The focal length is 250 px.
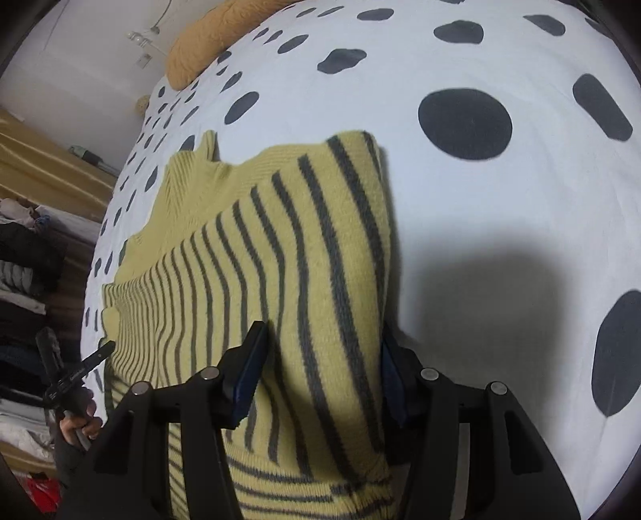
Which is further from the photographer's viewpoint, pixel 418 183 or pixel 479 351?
pixel 418 183

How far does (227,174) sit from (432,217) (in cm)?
18.3

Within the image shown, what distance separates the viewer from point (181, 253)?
208 millimetres

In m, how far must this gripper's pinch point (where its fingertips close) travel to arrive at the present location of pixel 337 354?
0.03

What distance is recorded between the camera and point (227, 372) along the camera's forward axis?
0.08m

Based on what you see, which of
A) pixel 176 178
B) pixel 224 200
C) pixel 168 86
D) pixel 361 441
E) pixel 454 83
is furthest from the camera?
pixel 168 86

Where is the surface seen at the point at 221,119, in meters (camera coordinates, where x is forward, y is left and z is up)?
(0.309, 0.150, 0.222)

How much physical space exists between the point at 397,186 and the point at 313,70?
213 mm

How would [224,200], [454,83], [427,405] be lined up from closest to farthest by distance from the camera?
[427,405] → [454,83] → [224,200]

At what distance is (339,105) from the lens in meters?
0.18

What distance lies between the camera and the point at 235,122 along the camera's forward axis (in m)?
0.28

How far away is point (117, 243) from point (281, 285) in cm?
60.3

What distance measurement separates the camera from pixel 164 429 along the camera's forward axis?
0.187 feet

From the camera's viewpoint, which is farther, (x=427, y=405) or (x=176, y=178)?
(x=176, y=178)

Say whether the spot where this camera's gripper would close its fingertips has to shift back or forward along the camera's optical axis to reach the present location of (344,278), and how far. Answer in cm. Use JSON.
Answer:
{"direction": "back", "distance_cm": 2.4}

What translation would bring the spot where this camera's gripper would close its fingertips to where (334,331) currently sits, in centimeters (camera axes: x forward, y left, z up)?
(-2.9, -0.5, 0.8)

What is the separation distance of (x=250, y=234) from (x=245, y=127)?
0.18m

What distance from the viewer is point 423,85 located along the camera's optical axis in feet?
0.47

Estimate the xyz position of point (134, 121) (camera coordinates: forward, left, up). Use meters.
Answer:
(1.317, 1.495, 1.165)

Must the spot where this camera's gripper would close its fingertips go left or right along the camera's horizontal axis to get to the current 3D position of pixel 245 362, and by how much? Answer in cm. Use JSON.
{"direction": "left", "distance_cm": 3.0}

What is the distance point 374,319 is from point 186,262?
17.7 centimetres

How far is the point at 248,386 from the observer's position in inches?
3.25

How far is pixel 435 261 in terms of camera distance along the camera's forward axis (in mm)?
115

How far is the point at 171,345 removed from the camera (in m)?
0.19

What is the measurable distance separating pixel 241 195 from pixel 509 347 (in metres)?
0.20

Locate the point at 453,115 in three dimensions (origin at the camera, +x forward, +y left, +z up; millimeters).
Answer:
(126, -91, 101)

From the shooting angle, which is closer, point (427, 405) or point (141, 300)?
point (427, 405)
